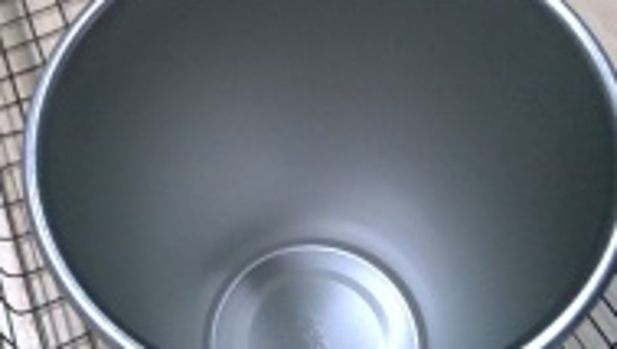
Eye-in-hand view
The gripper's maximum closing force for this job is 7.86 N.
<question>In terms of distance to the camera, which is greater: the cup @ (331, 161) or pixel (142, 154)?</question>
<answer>cup @ (331, 161)</answer>
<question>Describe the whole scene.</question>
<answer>A round grey container with a shiny rim fills most of the view, seen from above. Its smooth inside looks empty, with a bright circular base near the bottom of the picture. Dark wire mesh shows around its outside, over a pale background.</answer>
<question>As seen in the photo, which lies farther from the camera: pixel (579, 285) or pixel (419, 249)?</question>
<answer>pixel (419, 249)</answer>
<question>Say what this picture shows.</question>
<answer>The picture looks down into a round, grey, metallic-looking container with a shiny rim.</answer>
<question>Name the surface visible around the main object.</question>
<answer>A dark wire grid</answer>
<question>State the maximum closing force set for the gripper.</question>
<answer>The maximum closing force is 7.86 N.</answer>
